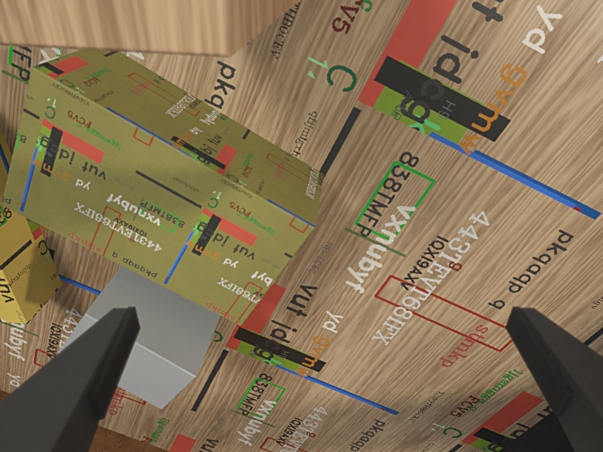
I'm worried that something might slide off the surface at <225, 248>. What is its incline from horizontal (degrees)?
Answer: 0
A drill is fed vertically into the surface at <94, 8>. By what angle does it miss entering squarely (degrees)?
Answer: 0
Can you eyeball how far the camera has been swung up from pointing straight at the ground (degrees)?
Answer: 33
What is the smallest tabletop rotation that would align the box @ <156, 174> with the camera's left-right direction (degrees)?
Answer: 31
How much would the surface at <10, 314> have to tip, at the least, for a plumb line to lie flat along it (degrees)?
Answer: 90
